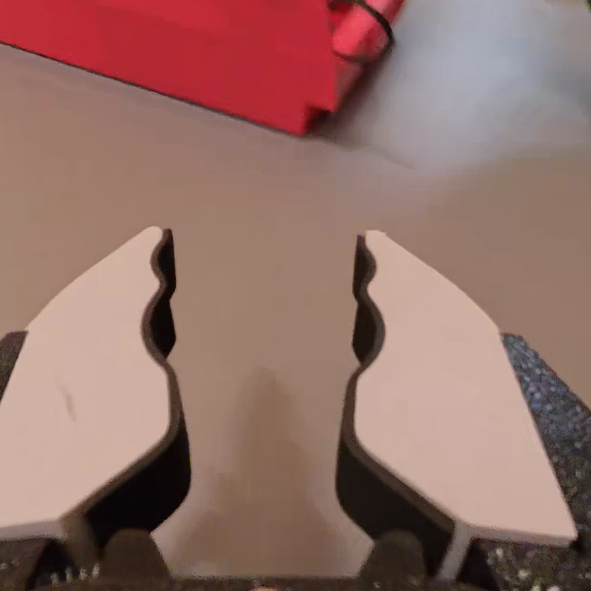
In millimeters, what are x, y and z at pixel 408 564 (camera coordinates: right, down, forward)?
(12, 30, 59)

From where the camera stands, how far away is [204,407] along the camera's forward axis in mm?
204

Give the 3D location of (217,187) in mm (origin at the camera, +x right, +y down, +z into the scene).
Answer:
(-44, -60, 276)

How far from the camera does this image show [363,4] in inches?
8.67

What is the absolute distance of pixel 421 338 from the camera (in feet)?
0.299

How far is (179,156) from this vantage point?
0.943 feet

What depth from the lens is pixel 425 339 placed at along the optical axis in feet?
0.299

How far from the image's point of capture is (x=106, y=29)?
0.290 m

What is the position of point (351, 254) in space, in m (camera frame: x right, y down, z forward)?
(0.028, -0.021, 0.256)

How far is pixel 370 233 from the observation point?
12.2 centimetres

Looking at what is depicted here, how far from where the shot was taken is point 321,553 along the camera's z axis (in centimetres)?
17.8

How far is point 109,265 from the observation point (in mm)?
107
